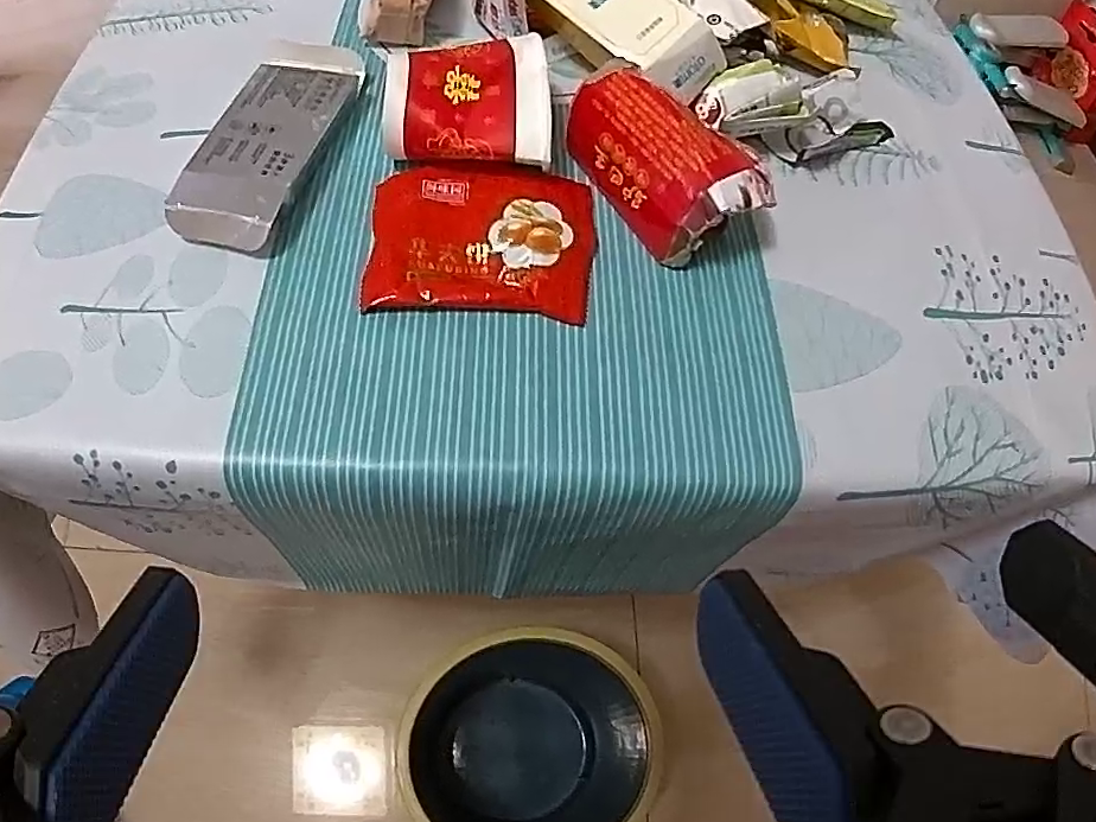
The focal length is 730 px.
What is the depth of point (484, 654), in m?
0.65
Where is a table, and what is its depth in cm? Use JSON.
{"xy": [883, 383], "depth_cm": 29.3}
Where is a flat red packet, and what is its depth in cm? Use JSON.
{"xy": [478, 243], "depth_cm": 32.3}
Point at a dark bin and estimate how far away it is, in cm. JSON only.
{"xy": [530, 747], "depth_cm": 81.6}
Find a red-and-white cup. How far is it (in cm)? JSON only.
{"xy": [466, 104], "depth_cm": 32.3}
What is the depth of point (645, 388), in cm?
29.3
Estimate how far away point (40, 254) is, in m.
0.34
